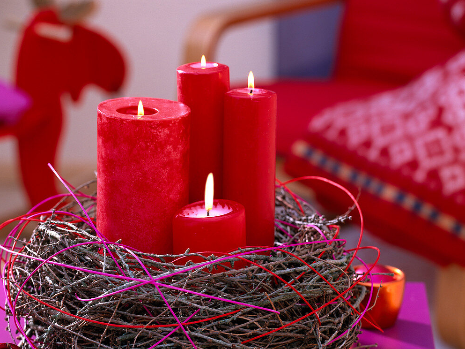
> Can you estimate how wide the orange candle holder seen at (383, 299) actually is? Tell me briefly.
Maybe 6.7 cm.
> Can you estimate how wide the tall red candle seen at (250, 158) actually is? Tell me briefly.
Maybe 4.8 cm.
